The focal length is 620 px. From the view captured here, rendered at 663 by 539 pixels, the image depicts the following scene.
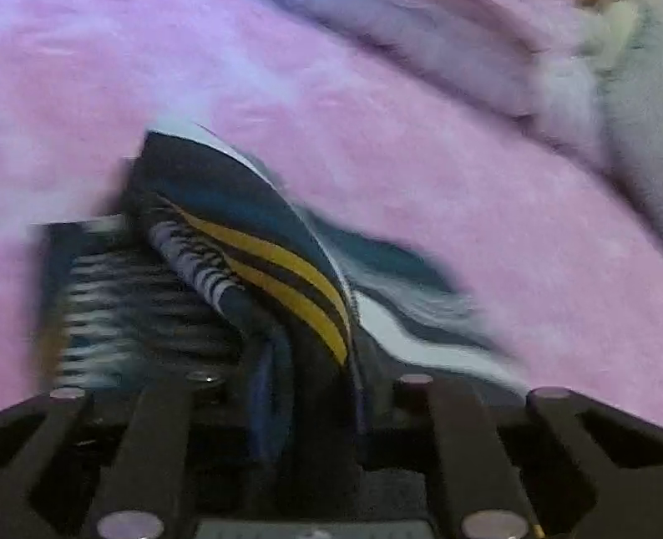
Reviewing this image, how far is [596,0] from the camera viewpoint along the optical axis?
1.672 meters

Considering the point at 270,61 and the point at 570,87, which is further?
the point at 570,87

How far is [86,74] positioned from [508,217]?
467 millimetres

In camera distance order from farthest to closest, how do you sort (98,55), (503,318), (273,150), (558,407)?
(503,318) → (273,150) → (98,55) → (558,407)

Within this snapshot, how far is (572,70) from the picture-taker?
92.1 centimetres

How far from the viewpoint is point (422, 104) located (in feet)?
2.281

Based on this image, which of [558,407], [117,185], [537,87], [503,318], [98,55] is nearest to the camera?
[558,407]

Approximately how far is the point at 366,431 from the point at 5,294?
18.9 cm

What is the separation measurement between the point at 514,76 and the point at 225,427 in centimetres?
80.0

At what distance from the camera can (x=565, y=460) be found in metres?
0.077

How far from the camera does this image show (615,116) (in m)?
0.993

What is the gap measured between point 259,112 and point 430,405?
0.389m

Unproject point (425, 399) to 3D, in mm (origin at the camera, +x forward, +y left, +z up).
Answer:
(101, -15, -22)

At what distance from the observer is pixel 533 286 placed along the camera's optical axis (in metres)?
0.584

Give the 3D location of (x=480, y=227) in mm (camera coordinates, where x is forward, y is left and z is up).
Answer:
(589, -144, 39)

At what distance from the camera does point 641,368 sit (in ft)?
2.090

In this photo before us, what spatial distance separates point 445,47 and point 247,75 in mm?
337

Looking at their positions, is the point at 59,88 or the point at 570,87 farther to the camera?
the point at 570,87

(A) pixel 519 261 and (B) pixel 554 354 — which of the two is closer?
(B) pixel 554 354

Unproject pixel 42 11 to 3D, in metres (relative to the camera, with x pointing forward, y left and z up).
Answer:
(0.352, 0.192, 0.167)

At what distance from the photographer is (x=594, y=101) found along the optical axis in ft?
3.215

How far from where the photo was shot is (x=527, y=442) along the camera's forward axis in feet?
0.294

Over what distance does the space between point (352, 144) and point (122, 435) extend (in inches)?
17.87
